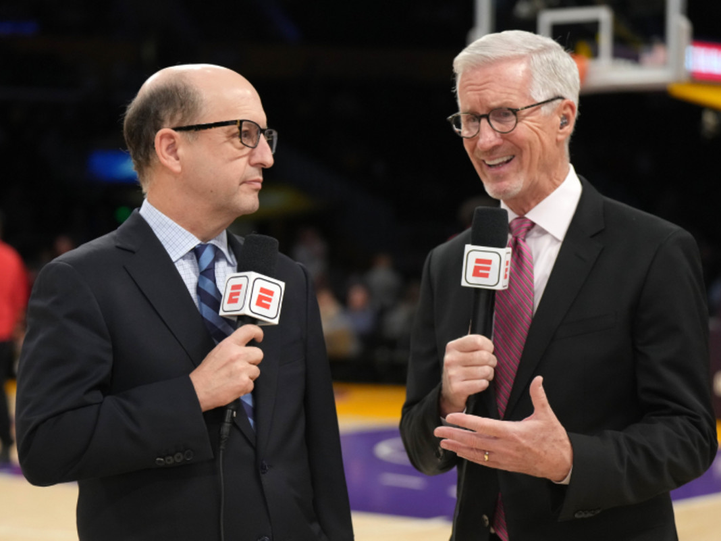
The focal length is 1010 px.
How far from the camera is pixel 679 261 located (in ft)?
8.01

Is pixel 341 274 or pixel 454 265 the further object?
pixel 341 274

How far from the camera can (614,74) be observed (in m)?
9.14

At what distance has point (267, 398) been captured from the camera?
2.43 m

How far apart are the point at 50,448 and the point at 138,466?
19cm

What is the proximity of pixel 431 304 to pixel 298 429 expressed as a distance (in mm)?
576

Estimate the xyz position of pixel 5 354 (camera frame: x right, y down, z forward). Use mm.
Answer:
(-3014, 717, 8615)

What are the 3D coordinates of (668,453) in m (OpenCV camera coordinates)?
(0.69, 0.41, 2.29)

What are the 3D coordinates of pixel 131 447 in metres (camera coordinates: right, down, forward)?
(-0.49, 0.38, 2.19)

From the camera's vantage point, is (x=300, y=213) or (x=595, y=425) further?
(x=300, y=213)

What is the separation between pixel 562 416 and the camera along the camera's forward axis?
245cm

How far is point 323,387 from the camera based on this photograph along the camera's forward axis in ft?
8.55

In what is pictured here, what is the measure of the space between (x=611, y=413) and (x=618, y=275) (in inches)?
13.2

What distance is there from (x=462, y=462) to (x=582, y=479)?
46 cm

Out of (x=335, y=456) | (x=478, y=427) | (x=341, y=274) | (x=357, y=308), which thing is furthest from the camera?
(x=341, y=274)

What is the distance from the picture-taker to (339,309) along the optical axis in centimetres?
1376

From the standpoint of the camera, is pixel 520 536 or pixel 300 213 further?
pixel 300 213

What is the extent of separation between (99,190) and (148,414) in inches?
732

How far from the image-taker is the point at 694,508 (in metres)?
6.83

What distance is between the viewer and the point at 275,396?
96.8 inches

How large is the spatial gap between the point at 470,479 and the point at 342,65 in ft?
60.9

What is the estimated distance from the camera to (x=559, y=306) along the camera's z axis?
248 centimetres

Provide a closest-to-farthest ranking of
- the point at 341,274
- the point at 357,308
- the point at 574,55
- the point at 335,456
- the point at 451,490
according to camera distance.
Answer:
the point at 335,456, the point at 451,490, the point at 574,55, the point at 357,308, the point at 341,274
